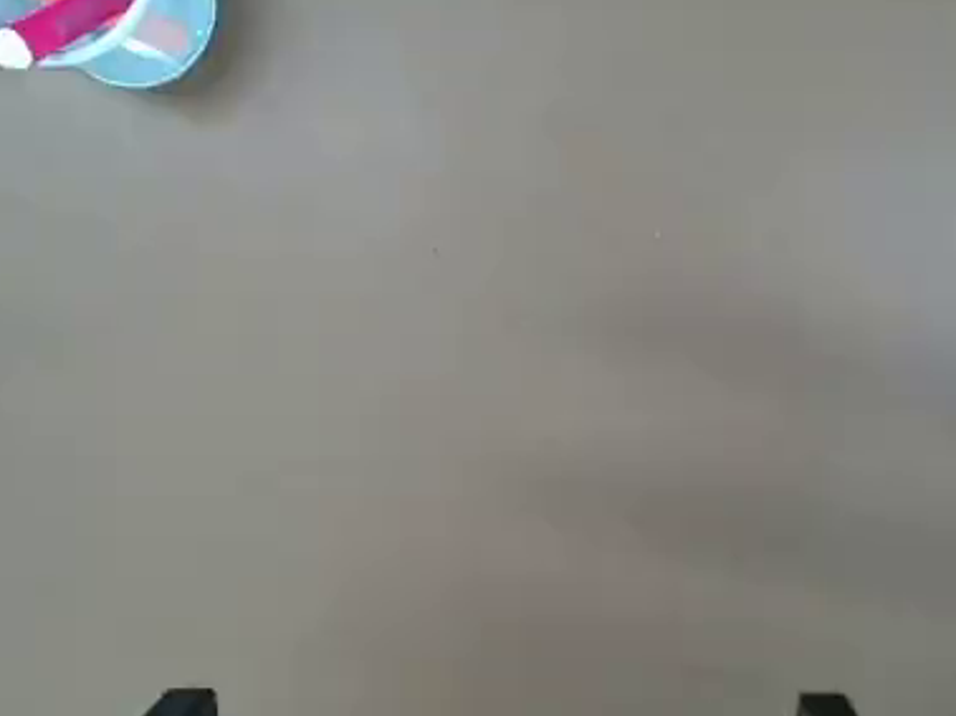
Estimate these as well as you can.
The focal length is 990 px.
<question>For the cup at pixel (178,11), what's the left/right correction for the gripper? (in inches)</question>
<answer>6.6 inches to the left</answer>
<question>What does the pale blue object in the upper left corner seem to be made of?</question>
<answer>It seems to be made of translucent plastic.</answer>
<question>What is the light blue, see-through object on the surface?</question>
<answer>It appears to be a translucent cup or similar round container.</answer>
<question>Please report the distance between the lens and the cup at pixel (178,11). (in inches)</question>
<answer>approximately 16.8 inches</answer>
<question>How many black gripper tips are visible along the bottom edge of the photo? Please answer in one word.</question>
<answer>Two</answer>
